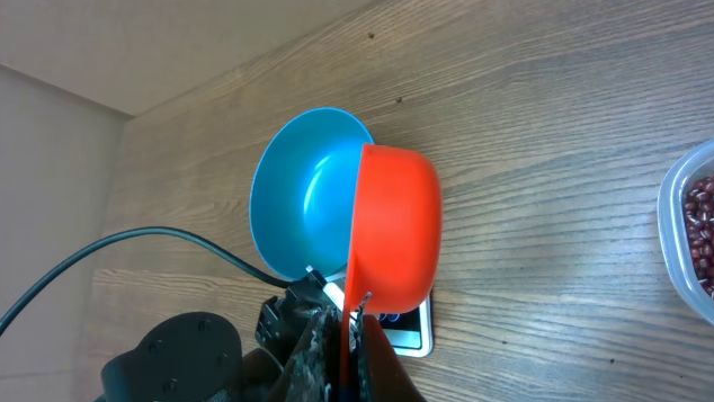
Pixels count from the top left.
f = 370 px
<question>What's the distance from my viewpoint to the white scale at column 411, row 329?</question>
<answer>347 mm</answer>
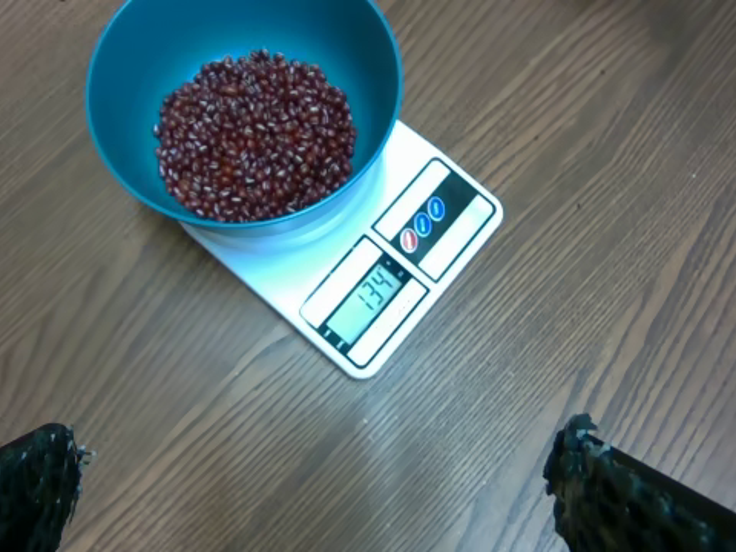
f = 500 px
<question>What's the distance from my viewpoint to the display at column 376, row 289?</question>
<answer>317 mm</answer>
